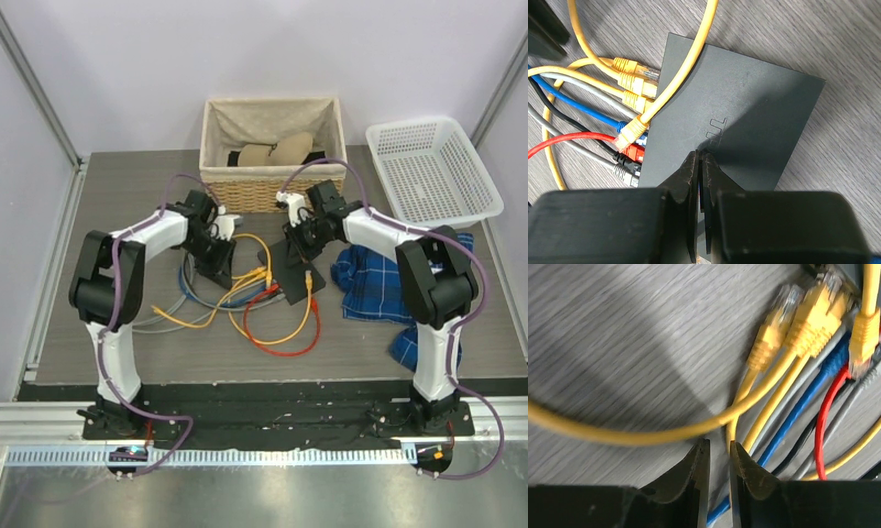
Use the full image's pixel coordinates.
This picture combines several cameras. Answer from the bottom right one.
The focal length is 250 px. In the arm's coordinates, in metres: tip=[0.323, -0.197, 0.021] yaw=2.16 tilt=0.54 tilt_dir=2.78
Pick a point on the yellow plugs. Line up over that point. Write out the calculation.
Yellow plugs: pixel (807, 320)
Where the gripper would land: (713, 437)
Gap right in the picture ≈ 0.039 m
Gap up in the picture ≈ 0.073 m
Picture right, in the arm's axes = (cos(yaw), sin(yaw)) = (cos(2.16), sin(2.16)) = (-0.556, 0.831)
Picture up, in the arm's axes = (-sin(yaw), cos(yaw)) = (-0.831, -0.556)
Move = gap right × picture right + gap up × picture up = 0.039 × (-0.556, 0.831) + 0.073 × (-0.831, -0.556) = (-0.082, -0.008) m
Goal = tip + move = (0.323, -0.197) + (-0.082, -0.008) = (0.241, -0.205) m
Distance to move = √((-0.082)² + (-0.008)²) = 0.082 m
Lined up before the move (within 0.02 m)? 0.082 ≥ 0.02, so no
